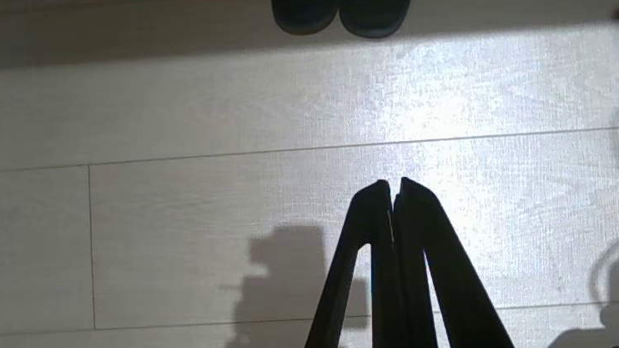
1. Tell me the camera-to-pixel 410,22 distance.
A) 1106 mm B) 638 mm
B
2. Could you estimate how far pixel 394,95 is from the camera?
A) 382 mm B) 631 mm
B
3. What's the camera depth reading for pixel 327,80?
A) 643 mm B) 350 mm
A
